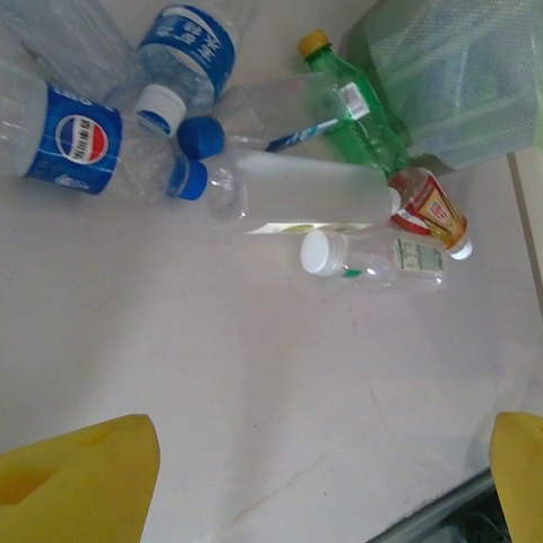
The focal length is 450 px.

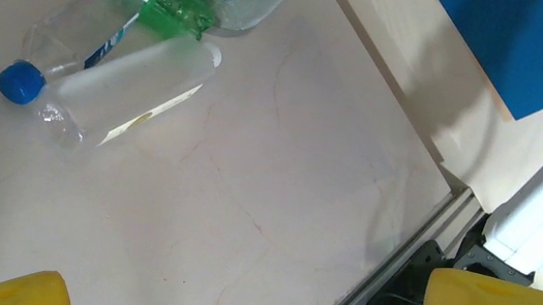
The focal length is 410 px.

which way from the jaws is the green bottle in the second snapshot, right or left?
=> Left
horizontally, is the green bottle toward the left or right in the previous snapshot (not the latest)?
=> Right
